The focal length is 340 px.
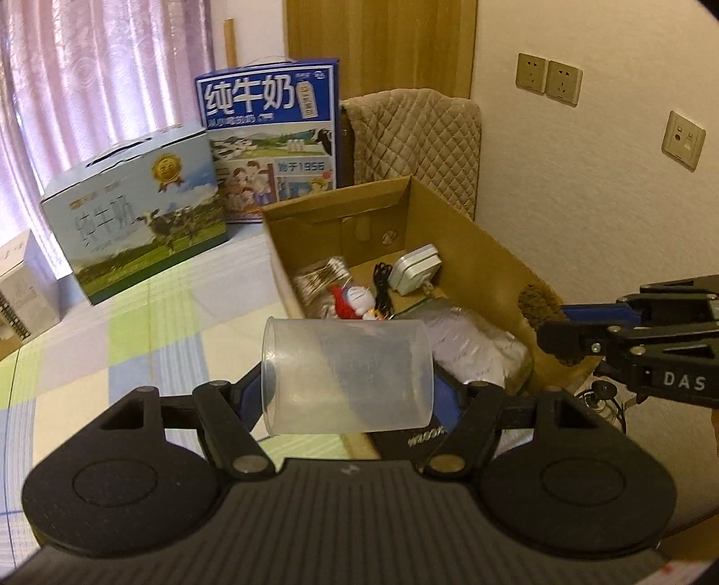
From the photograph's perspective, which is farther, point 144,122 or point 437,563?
point 144,122

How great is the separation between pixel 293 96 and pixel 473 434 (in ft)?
1.610

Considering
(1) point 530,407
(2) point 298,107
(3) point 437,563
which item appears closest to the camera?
(3) point 437,563

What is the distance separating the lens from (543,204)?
2.308 feet

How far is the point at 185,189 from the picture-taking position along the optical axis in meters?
0.443

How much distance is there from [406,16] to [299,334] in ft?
2.368

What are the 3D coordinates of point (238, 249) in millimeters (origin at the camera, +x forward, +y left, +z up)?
(529, 184, 60)

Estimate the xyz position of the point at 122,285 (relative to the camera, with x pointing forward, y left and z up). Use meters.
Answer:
(0.448, 0.366, 0.003)

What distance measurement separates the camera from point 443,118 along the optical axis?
27.03 inches

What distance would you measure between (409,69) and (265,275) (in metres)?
0.542

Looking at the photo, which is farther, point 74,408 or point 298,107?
point 298,107

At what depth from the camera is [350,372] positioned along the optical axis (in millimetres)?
128

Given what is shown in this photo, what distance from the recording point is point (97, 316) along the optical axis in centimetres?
41.4

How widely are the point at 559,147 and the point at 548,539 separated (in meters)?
0.797

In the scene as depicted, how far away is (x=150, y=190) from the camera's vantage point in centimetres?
40.7

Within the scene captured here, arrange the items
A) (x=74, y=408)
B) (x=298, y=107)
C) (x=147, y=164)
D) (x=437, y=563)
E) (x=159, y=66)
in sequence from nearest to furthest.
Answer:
(x=437, y=563), (x=74, y=408), (x=147, y=164), (x=298, y=107), (x=159, y=66)

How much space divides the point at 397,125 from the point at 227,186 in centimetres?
36.8

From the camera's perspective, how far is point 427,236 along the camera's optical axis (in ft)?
1.464

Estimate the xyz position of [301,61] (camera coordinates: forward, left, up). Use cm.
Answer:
(42.3, 7.5, 34.2)

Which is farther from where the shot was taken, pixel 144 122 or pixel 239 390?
pixel 144 122

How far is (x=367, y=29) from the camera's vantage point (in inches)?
20.41

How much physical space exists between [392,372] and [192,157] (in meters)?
0.442

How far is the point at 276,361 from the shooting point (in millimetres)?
127
